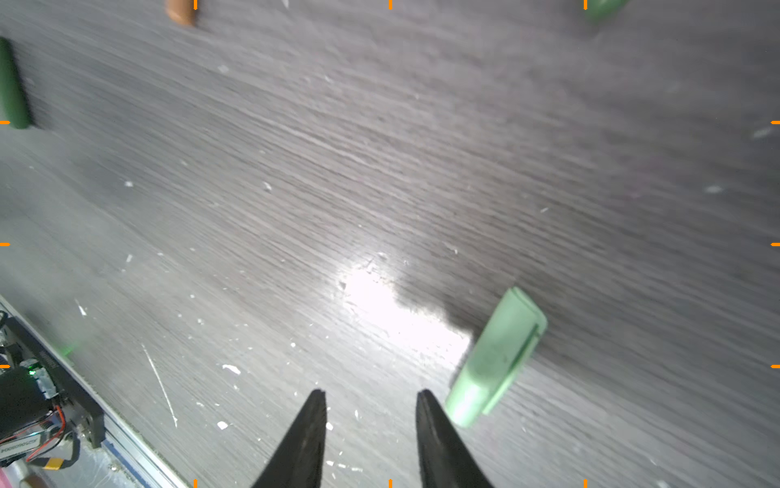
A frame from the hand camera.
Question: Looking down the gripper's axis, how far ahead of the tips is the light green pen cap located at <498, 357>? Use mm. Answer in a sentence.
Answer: The light green pen cap located at <498, 357> is 13 mm ahead.

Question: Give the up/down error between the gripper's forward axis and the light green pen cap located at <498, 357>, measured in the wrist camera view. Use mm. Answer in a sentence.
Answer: Move 5 mm up.

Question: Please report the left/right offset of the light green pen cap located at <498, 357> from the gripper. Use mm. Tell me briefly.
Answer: Estimate: 49 mm to the right.

